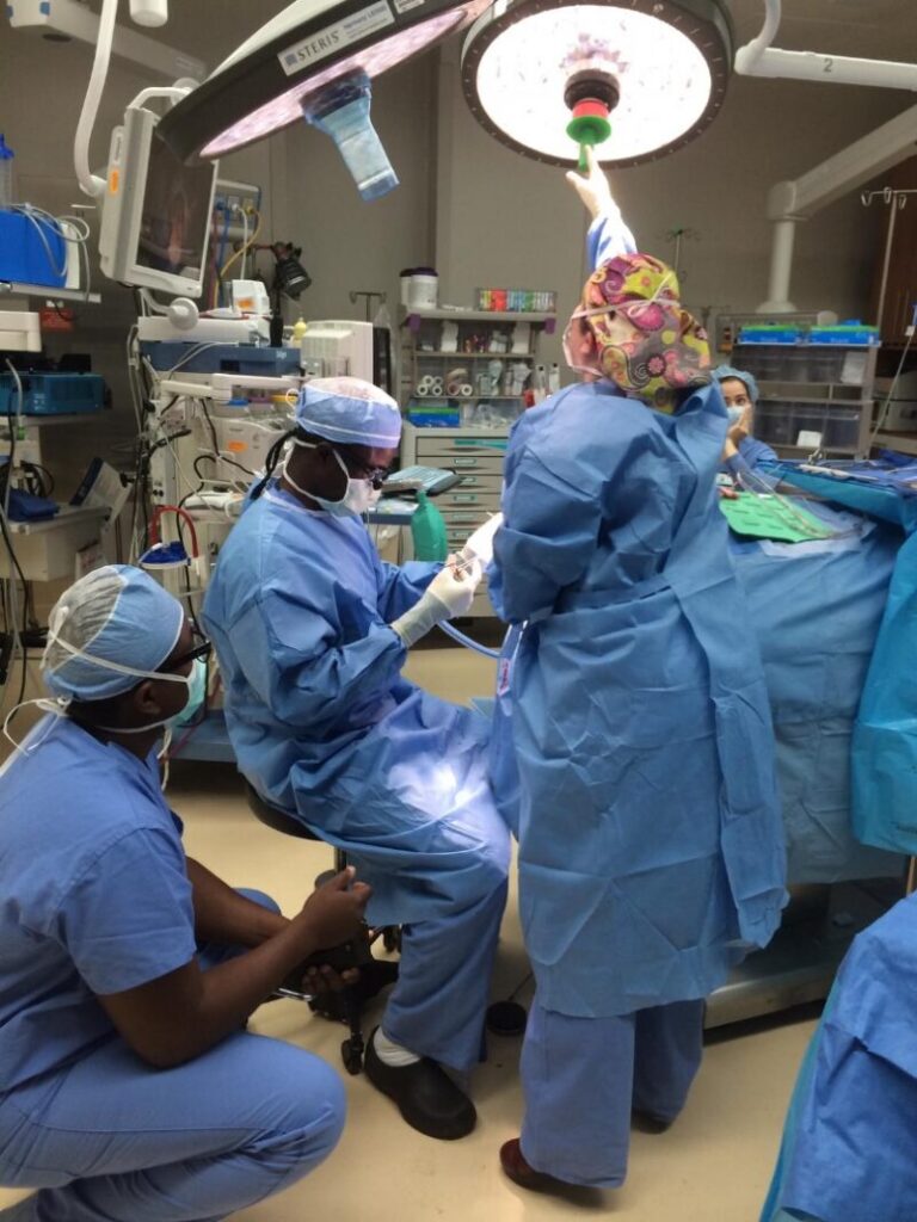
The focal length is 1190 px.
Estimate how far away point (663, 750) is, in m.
1.80
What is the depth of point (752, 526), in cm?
209.6
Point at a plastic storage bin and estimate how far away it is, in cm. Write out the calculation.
Pixel: (845, 334)
Edges: (808, 334), (878, 333)
Span in pixels = √((878 − 808)² + (334 − 333)²) = 70 px
Actual span ≈ 25.0 cm
Depth = focal length × actual span ÷ span in pixels = 1190 × 25.0 ÷ 70 = 425.0 cm
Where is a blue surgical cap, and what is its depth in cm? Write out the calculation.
Pixel: (109, 631)
Edges: (47, 685), (161, 587)
Span in pixels = √((161 − 47)² + (685 − 587)²) = 150 px
Actual span ≈ 20.8 cm
Depth = focal length × actual span ÷ span in pixels = 1190 × 20.8 ÷ 150 = 165.0 cm
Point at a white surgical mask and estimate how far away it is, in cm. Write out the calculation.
Pixel: (352, 492)
Edges: (285, 461), (371, 507)
Span in pixels = √((371 − 285)² + (507 − 461)²) = 98 px
Actual span ≈ 18.3 cm
Depth = focal length × actual span ÷ span in pixels = 1190 × 18.3 ÷ 98 = 222.2 cm
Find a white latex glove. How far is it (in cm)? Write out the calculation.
Pixel: (441, 600)
Edges: (401, 639), (478, 563)
Span in pixels = √((478 − 401)² + (639 − 563)²) = 108 px
Actual span ≈ 20.0 cm
Depth = focal length × actual span ÷ span in pixels = 1190 × 20.0 ÷ 108 = 220.4 cm
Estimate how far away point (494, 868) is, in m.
2.06
